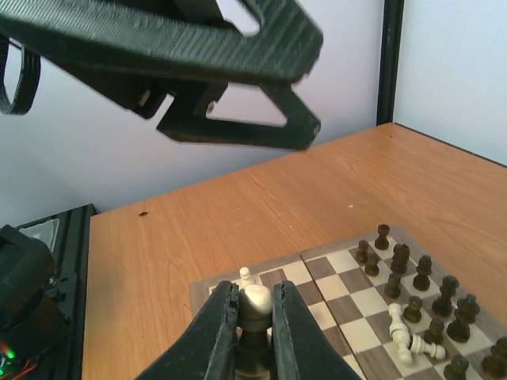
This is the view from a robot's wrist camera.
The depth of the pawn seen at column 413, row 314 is 12 inches.
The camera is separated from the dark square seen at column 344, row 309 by 13 inches.
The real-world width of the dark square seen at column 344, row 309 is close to 1 inch.
